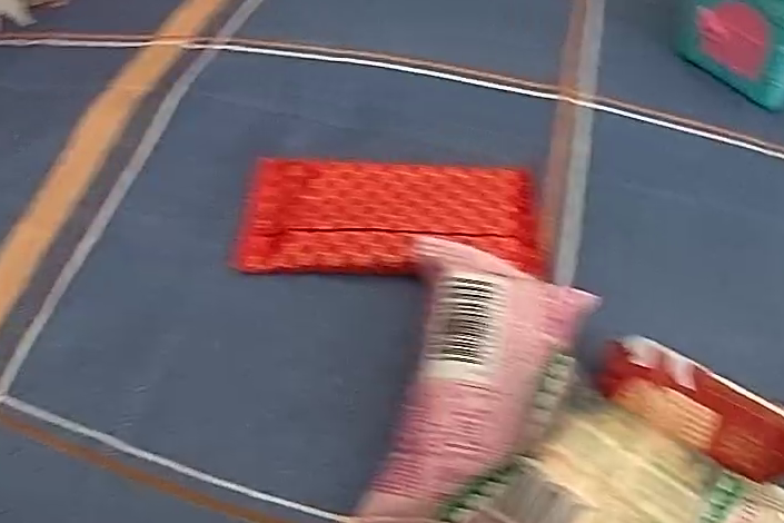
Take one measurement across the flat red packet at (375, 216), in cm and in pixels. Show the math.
Physical span ~ 12.2 cm
Edge pixels: (243, 216), (540, 218)
Span in the image = sqrt((540 - 243)**2 + (218 - 216)**2) = 297 px
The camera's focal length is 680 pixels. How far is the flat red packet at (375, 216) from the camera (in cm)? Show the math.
Distance = focal length * physical span / span in the image = 680 * 12.2 / 297 = 27.9 cm
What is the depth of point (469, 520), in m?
0.182
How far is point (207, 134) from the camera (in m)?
0.308
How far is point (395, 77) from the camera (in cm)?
32.6
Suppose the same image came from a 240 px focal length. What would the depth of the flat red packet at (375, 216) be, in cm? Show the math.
Distance = focal length * physical span / span in the image = 240 * 12.2 / 297 = 9.9 cm
